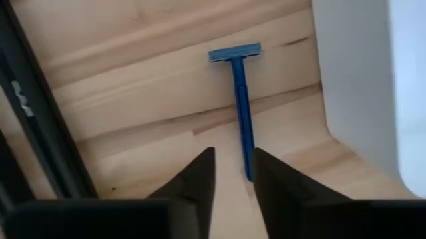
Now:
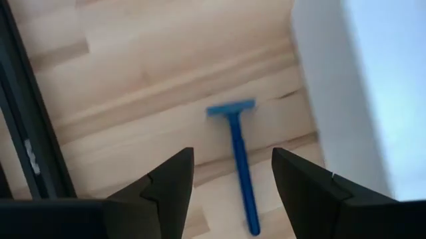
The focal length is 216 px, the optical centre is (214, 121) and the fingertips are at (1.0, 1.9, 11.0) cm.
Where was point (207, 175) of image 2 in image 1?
[207, 123]
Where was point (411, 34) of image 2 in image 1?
out of view
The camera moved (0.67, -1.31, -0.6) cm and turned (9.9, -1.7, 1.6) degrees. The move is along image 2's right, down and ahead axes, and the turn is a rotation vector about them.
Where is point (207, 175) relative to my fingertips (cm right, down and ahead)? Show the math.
In image 1: (207, 123)
Lens distortion: small
Without the rotation = (207, 123) rotated by (-9.9, 1.7, -1.6) degrees = (214, 161)
Disparity in y = 161 − 175 = -14 px
Pixels from centre = 161 − 121 = 40 px
Depth = (focal length × move down − pixels from centre × move ahead) / disparity = (216 × (-1.31) − 40 × (-0.6)) / (-14) = (-282.96 − (-24)) / (-14) = -258.96 / (-14) = 18.5 cm
Right of the camera = (x − centre x) × depth / focal length = (207 − 214) × 18.5 / 216 = -0.6 cm
Down from the camera = (y − centre y) × depth / focal length = (175 − 121) × 18.5 / 216 = 4.6 cm
From the fingertips = (right, down, depth) − fingertips = (-0.6, 4.6, 18.5) − (1.0, 1.9, 11.0) = (-1.6, 2.7, 7.5) cm
Between the fingers? no
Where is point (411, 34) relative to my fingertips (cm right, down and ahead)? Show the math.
In image 1: out of view, so can't triangulate
Estimated depth ≈ 9.2 cm
Right of the camera = (x − centre x) × depth / focal length = (411 − 214) × 9.2 / 216 = 8.4 cm
Down from the camera = (y − centre y) × depth / focal length = (34 − 121) × 9.2 / 216 = -3.7 cm
From the fingertips = (right, down, depth) − fingertips = (8.4, -3.7, 9.2) − (1.0, 1.9, 11.0) = (7.4, -5.6, -1.8) cm
Between the fingers? no
